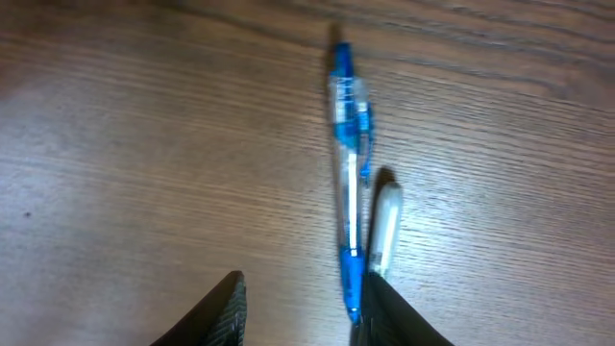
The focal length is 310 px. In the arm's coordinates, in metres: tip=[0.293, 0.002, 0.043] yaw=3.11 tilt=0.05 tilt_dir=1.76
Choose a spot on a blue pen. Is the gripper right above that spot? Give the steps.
Blue pen: pixel (348, 192)
Going straight down, the gripper lands at: (304, 194)
Offset right in the image ≈ 0.019 m
Offset up in the image ≈ 0.002 m
Image right, in the arm's axes = (cos(yaw), sin(yaw)) = (cos(3.11), sin(3.11)) = (-1.000, 0.032)
Image up, in the arm's axes = (-sin(yaw), cos(yaw)) = (-0.032, -1.000)
Move = offset right * image right + offset up * image up = 0.019 * (-1.000, 0.032) + 0.002 * (-0.032, -1.000) = (-0.019, -0.001) m
New position = tip + move = (0.293, 0.002) + (-0.019, -0.001) = (0.274, 0.001) m
Distance to move = sqrt((-0.019)^2 + (-0.001)^2) = 0.019 m
Lined up (within 0.02 m)? 0.019 < 0.02, so yes
